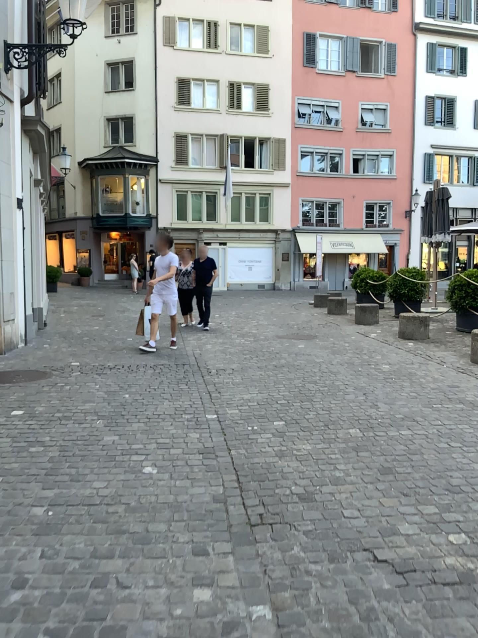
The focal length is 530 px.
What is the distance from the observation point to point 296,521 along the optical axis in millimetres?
2645

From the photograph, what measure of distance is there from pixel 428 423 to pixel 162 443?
2.05 meters

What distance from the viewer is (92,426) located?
405 centimetres

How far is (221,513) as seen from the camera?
273 centimetres

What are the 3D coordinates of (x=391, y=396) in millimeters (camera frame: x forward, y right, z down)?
(4910, 1411, 777)

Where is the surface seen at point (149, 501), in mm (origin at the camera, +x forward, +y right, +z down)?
(2857, -476, 1014)

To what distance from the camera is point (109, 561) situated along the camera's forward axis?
2.28 meters

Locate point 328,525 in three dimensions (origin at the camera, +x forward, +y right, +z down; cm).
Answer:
(259, 44, 104)

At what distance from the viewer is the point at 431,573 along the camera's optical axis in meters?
2.19

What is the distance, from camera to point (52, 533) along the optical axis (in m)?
2.50

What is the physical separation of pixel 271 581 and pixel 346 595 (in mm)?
301

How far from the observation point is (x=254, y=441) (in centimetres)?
379

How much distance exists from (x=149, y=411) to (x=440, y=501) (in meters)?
2.46

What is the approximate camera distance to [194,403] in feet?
15.4

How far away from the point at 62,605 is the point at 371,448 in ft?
7.38

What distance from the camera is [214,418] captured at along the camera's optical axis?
170 inches

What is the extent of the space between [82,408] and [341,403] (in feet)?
7.31
